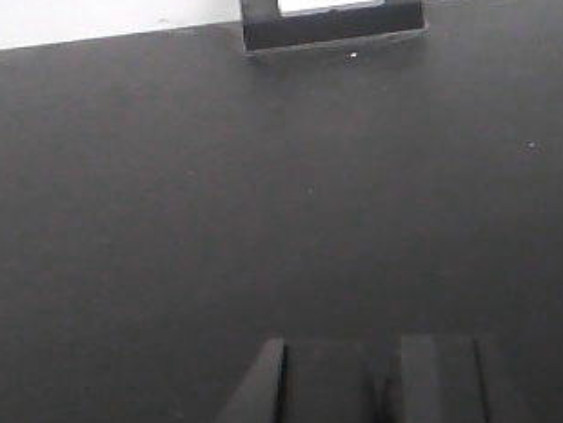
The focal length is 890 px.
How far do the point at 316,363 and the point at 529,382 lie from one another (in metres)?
0.264

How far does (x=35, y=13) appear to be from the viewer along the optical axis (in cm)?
80.8

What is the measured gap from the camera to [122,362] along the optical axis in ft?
1.331

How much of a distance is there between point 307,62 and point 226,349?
347 mm

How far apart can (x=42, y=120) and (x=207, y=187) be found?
0.184 m

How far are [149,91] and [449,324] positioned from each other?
0.368 metres

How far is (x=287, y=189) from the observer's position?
1.714ft

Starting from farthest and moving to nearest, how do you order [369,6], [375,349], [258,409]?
[369,6], [375,349], [258,409]

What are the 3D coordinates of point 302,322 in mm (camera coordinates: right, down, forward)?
(10, 50, 411)

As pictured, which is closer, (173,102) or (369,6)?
(173,102)

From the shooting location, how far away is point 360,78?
2.146 feet

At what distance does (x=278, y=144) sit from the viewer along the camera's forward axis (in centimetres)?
57.6

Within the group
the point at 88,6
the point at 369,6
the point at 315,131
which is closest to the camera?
the point at 315,131

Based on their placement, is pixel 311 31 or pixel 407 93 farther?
pixel 311 31

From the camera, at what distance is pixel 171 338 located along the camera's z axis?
41.5cm

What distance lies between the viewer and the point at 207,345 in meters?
0.407

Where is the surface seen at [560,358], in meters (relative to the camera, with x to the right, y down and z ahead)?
(0.114, 0.061, 0.362)

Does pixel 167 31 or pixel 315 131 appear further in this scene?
pixel 167 31

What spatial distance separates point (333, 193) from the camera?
1.673ft

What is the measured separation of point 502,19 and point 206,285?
15.90 inches

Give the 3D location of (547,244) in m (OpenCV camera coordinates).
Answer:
(0.131, 0.016, 0.433)

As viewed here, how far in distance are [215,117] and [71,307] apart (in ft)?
0.716

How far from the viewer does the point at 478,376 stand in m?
0.105
